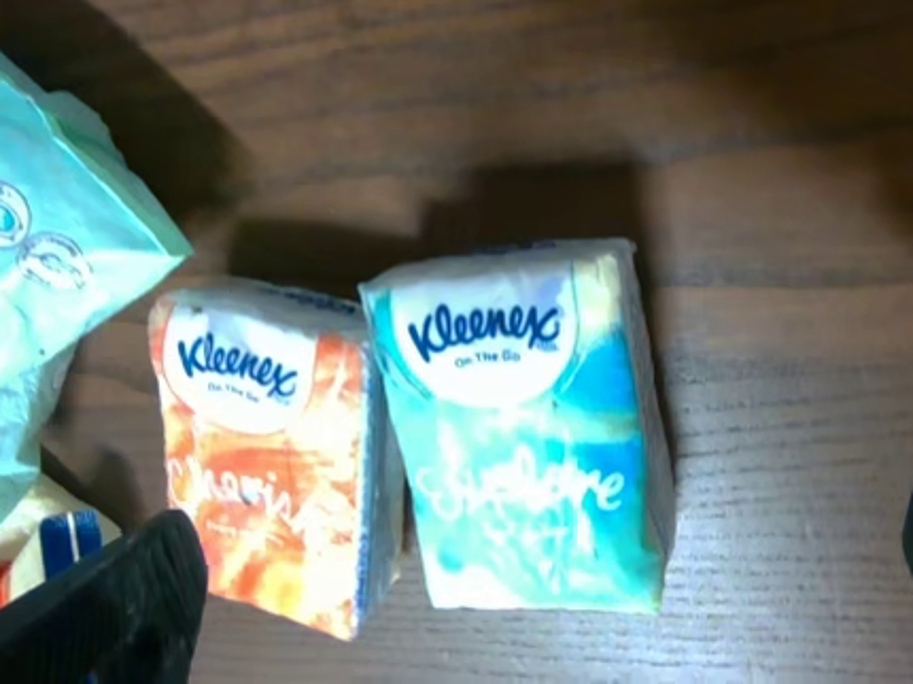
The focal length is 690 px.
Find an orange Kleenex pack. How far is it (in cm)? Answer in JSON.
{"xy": [264, 449], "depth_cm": 14.5}
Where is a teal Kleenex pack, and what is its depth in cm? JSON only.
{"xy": [529, 430], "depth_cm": 12.8}
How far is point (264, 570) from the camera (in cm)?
15.5
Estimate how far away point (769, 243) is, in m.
0.140
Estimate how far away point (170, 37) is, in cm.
15.9
